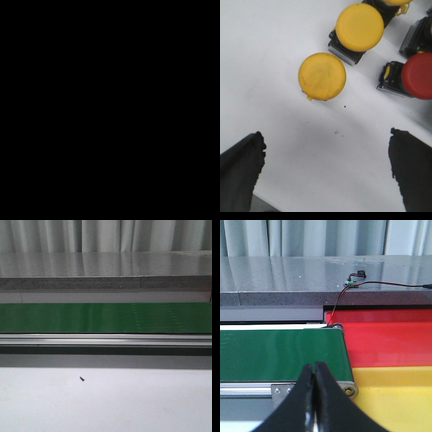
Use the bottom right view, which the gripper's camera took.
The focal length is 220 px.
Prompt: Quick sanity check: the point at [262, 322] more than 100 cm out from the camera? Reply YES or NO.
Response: NO

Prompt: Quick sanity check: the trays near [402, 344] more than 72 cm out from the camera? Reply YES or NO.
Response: NO

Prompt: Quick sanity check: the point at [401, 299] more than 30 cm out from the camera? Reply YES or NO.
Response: YES

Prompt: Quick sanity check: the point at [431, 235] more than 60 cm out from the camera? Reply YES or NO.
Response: YES

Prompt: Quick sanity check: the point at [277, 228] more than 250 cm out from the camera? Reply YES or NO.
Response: NO

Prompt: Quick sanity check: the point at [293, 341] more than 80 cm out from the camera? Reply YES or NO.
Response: NO

